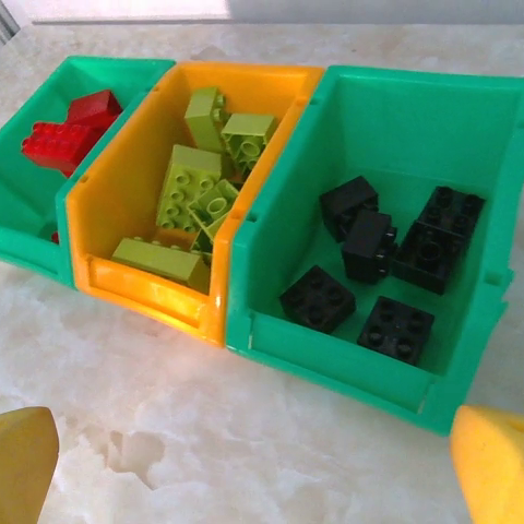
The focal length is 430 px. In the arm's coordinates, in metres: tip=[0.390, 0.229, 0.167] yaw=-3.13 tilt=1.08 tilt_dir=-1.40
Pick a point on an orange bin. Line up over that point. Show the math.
Orange bin: pixel (112, 202)
Where the gripper would land: (338, 503)
Gap right in the image ≈ -0.123 m
Gap up in the image ≈ 0.176 m
Image right, in the arm's axes = (cos(yaw), sin(yaw)) = (cos(-3.13), sin(-3.13)) = (-1.000, -0.012)
Image up, in the arm's axes = (-sin(yaw), cos(yaw)) = (0.012, -1.000)
Move = gap right × image right + gap up × image up = -0.123 × (-1.000, -0.012) + 0.176 × (0.012, -1.000) = (0.125, -0.175) m
New position = tip + move = (0.390, 0.229) + (0.125, -0.175) = (0.515, 0.054) m
Length of the move = √(0.125² + (-0.175)²) = 0.215 m
Lined up before the move (within 0.02 m)? 0.215 ≥ 0.02, so no
